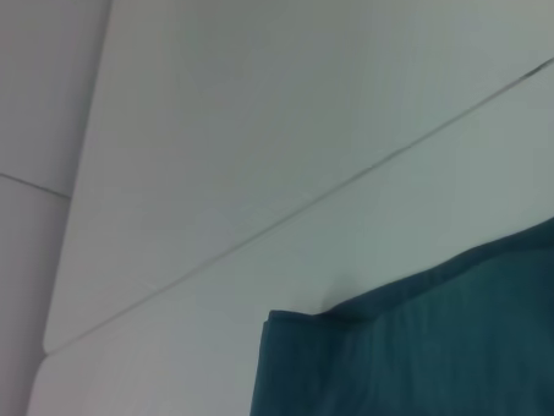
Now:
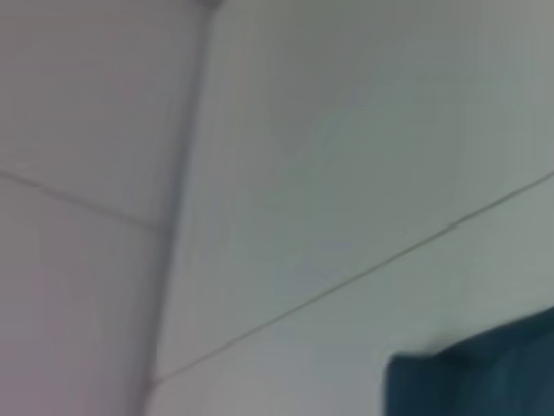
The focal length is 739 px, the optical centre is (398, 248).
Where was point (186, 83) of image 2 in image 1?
[90, 41]
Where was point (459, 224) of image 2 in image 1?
[351, 184]
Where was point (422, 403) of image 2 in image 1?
[299, 363]
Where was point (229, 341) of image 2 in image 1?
[120, 309]
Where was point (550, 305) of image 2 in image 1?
[433, 263]
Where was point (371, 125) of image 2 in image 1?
[271, 83]
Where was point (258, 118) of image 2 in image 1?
[161, 77]
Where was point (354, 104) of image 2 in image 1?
[255, 62]
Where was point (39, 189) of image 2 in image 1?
out of view
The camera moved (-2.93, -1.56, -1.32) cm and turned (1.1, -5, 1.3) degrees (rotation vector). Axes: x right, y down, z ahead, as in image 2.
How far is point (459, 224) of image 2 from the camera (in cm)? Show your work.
Same point in image 1: (351, 184)
Lens distortion: small
Without the rotation = (351, 184) rotated by (-1.1, 5, -1.3) degrees = (414, 199)
Disparity in x = 414 - 459 = -45 px
Pixels from centre = 414 - 398 = 16 px
Depth = (focal length × move right - pixels from centre × move ahead) / disparity = (739 × (-2.93) - 16 × (-1.32)) / (-45) = (-2165.27 - (-21.12)) / (-45) = -2144.15 / (-45) = 47.6 cm
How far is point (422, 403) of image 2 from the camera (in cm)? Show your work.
Same point in image 1: (299, 363)
Lens distortion: small
Without the rotation = (299, 363) rotated by (-1.1, 5, -1.3) degrees = (367, 378)
Disparity in x = 367 - 422 = -55 px
Pixels from centre = 367 - 398 = -31 px
Depth = (focal length × move right - pixels from centre × move ahead) / disparity = (739 × (-2.93) - (-31) × (-1.32)) / (-55) = (-2165.27 - 40.92) / (-55) = -2206.19 / (-55) = 40.1 cm
